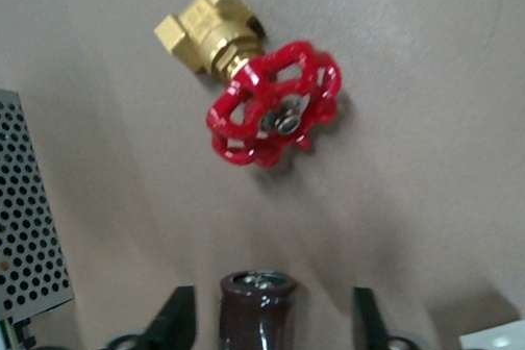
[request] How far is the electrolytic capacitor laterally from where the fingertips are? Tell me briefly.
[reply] Close to 0.004 m left.
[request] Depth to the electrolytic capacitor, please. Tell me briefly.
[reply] About 0.145 m from the camera.
